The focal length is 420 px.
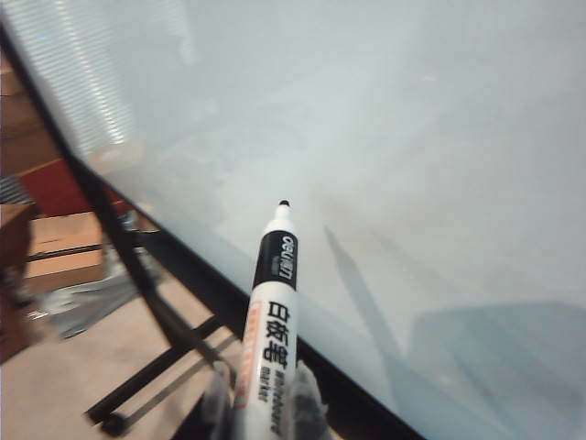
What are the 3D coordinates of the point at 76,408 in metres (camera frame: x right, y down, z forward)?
(-0.576, 0.493, 1.086)

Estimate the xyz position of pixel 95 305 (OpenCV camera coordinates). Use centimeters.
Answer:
(-65.4, 28.1, 135.2)

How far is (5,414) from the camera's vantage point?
1108 millimetres

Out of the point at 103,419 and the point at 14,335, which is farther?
the point at 14,335

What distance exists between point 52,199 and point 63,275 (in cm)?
37.4

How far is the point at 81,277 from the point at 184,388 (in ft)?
1.696

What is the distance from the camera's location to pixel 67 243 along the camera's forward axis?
1.393 metres

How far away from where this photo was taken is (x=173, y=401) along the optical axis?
41.02 inches

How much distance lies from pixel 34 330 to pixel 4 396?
0.246 meters

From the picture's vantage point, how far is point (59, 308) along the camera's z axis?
51.20 inches

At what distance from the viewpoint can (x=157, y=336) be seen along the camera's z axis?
48.49 inches

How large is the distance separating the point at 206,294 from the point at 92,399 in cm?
88.3

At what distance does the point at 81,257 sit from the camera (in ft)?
4.372

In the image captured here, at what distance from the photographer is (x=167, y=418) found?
3.307 ft

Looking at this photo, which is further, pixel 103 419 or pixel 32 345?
pixel 32 345

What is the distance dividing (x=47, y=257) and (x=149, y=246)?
103.2 centimetres

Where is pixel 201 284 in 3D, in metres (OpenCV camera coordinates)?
(-0.106, 0.072, 0.458)

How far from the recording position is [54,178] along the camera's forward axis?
1.490 meters

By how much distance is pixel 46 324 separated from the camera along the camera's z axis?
4.525 feet

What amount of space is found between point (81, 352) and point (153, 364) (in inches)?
14.25
